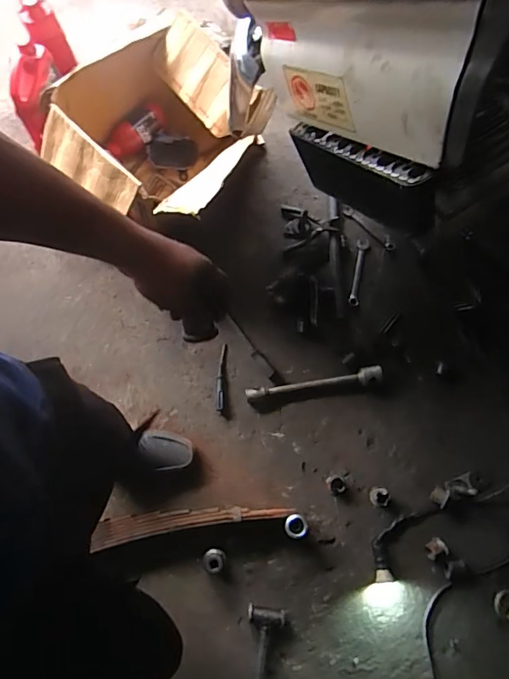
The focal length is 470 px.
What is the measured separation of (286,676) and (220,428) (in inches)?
26.28

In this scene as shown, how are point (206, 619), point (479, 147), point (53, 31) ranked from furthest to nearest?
point (479, 147) → point (53, 31) → point (206, 619)

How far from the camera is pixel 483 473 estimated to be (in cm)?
142.6

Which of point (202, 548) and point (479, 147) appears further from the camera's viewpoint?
point (479, 147)

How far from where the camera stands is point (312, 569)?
51.80 inches

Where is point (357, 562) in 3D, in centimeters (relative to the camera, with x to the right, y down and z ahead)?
(28.9, 62.4, 132.1)

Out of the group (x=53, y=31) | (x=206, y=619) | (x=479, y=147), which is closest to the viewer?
(x=206, y=619)

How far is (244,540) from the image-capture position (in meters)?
1.308

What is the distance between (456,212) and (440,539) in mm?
1017

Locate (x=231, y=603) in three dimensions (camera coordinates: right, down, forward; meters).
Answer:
(-0.061, 0.716, 1.279)

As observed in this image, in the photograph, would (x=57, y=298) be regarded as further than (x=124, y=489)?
Yes

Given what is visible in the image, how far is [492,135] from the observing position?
164.8cm

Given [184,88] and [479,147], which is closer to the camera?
[184,88]

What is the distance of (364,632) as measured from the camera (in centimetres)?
127.3

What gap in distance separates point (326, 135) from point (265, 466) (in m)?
0.898

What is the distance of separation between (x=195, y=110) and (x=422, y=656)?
1649 millimetres

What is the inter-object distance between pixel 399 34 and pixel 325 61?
0.159 meters

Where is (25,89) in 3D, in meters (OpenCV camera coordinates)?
(-0.680, -0.744, 1.401)

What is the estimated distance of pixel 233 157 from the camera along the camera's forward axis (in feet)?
3.624

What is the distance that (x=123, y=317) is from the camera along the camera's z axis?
1.464m

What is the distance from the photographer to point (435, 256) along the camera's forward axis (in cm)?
152.0

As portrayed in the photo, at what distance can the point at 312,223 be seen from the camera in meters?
1.531

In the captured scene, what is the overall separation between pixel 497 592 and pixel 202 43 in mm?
1727
